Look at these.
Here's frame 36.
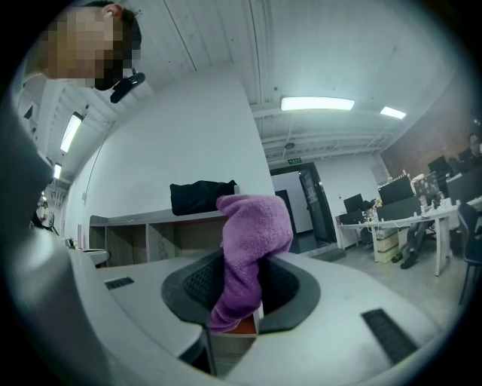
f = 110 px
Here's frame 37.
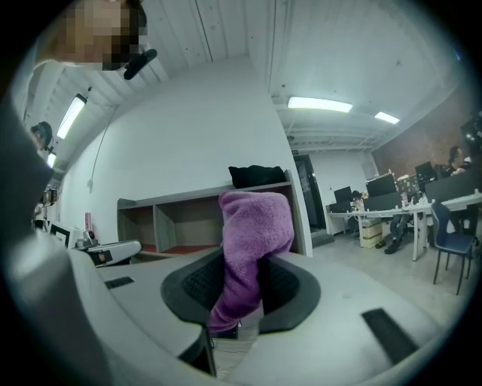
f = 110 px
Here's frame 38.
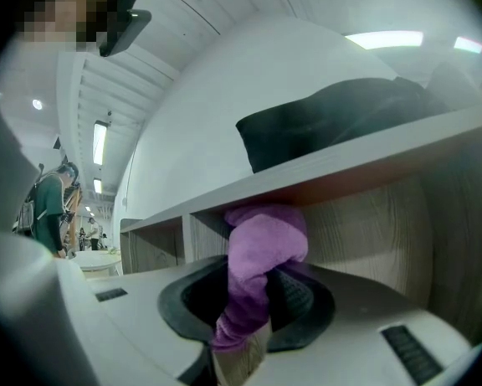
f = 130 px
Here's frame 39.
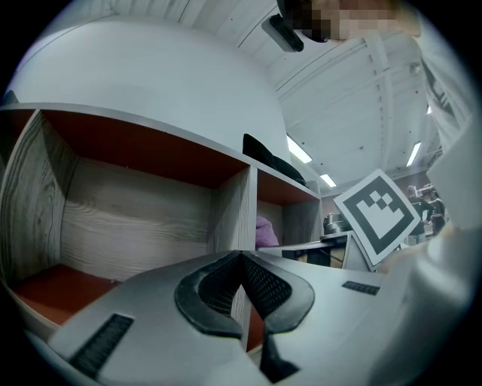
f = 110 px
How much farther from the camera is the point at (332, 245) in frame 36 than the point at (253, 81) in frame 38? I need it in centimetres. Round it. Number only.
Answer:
206
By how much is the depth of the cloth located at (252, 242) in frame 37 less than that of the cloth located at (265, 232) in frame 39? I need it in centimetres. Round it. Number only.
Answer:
8
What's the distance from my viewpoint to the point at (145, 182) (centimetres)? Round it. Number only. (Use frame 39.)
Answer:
17
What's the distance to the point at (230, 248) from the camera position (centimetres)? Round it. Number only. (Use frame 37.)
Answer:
9
